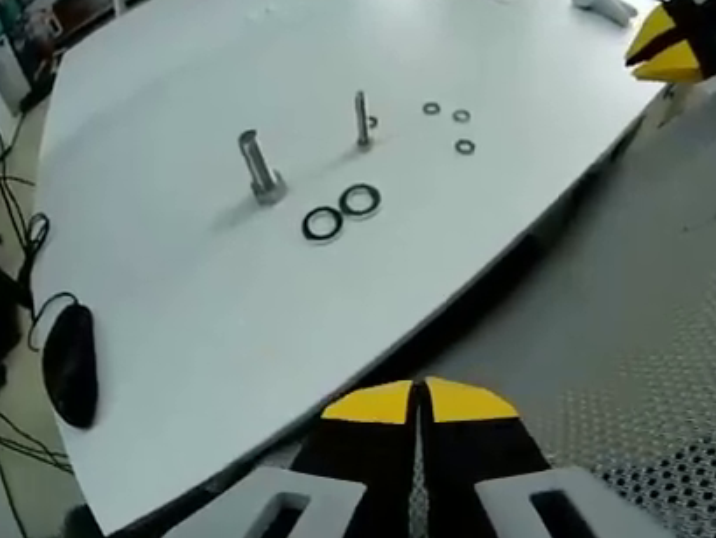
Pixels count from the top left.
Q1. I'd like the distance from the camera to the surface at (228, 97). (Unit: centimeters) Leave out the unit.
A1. 41.4

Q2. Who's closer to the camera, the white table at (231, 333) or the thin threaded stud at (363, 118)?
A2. white table

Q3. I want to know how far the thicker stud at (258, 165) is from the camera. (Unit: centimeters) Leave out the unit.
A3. 29.2

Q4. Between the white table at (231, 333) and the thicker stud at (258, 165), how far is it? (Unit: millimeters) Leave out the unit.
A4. 136

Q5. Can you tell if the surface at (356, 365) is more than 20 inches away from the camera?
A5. no

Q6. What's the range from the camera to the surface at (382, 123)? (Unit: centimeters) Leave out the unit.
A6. 35.6

